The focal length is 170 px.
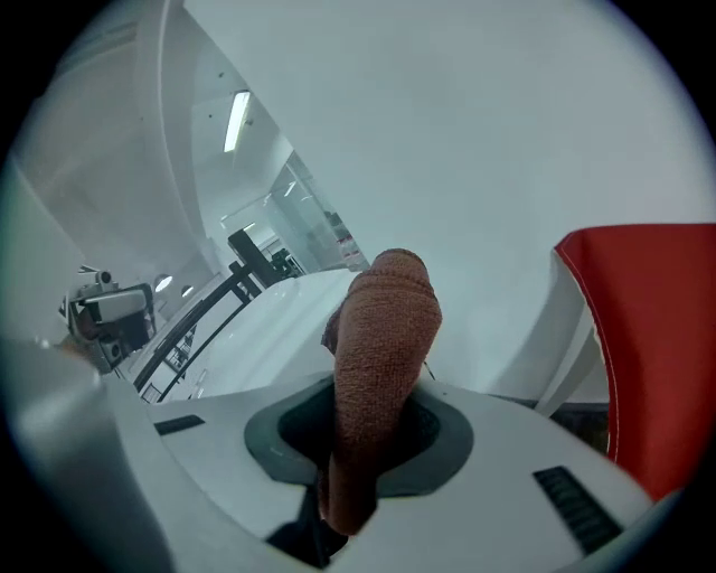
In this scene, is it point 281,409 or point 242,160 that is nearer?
point 281,409

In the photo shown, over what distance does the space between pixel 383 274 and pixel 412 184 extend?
0.224m

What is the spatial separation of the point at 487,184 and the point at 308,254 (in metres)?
4.439

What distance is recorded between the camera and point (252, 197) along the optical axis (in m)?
3.325

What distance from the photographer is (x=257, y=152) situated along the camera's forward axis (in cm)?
253.7

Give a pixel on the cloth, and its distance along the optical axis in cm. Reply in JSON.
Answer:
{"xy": [383, 335], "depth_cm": 7.0}

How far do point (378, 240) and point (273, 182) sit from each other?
4.137 metres

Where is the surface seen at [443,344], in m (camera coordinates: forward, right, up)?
(0.458, 0.243, -0.165)

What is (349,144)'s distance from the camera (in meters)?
0.234

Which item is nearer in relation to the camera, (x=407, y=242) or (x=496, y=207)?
(x=496, y=207)

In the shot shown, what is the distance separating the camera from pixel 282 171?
9.279 ft

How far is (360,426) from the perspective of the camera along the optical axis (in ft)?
0.206

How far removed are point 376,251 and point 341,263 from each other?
3487 millimetres

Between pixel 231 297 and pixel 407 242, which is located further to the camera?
pixel 231 297

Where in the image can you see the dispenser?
[263,326]

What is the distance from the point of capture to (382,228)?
1.063ft

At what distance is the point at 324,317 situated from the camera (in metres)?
0.155

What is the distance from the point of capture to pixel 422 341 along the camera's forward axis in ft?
0.243

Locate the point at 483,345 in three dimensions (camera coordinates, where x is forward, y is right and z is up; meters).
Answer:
(0.366, 0.314, -0.146)
